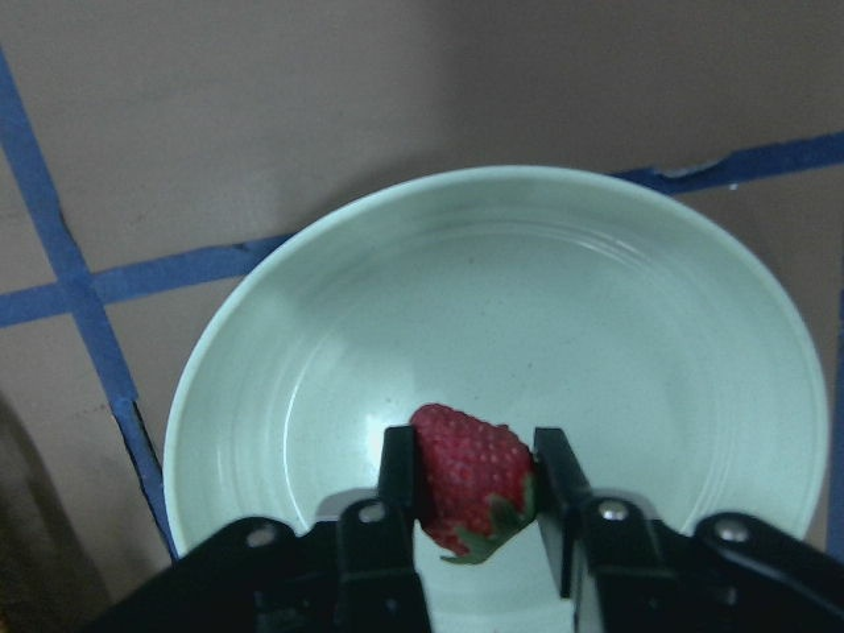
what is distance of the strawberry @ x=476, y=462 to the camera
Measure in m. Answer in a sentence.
From the lens, the strawberry @ x=476, y=462 is about 0.141 m away.
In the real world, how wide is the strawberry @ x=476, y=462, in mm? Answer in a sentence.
A gripper closing on the strawberry @ x=476, y=462 needs an opening of about 25 mm.
